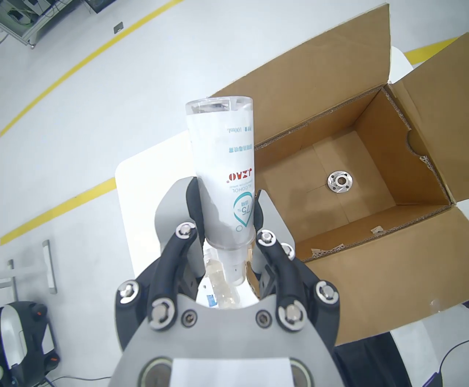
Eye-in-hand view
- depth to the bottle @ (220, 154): 3.8 inches
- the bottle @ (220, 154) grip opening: 1.4 inches
